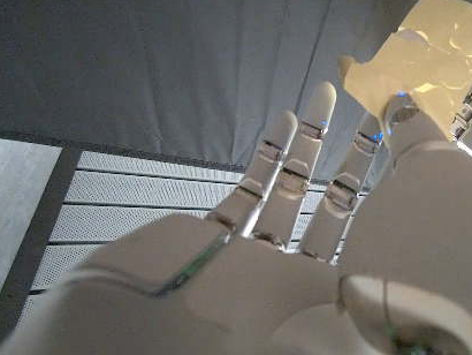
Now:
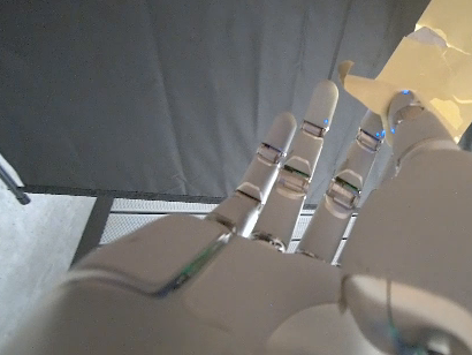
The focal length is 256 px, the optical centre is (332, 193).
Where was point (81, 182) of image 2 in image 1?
[44, 130]
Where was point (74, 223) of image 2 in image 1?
[35, 176]
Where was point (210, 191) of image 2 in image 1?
[186, 151]
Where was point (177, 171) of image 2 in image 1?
[152, 127]
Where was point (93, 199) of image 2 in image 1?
[58, 151]
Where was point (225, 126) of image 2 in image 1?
[204, 84]
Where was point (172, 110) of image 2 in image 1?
[147, 60]
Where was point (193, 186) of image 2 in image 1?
[169, 144]
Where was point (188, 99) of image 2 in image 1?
[165, 50]
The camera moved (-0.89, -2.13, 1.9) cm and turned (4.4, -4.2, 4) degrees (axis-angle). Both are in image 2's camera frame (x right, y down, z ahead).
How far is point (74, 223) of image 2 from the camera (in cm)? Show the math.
Same point in image 1: (35, 176)
Lens distortion: small
Corrected for the turn = (35, 176) rotated by (-4.4, 4.2, -4) degrees = (76, 215)
Parallax in y = 215 − 223 = -8 px, too small to triangulate
Depth ≈ 125.6 cm
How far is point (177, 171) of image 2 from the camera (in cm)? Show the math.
Same point in image 1: (152, 127)
Lens distortion: small, but non-square pixels can throw off triangulation
Depth ≈ 76.8 cm
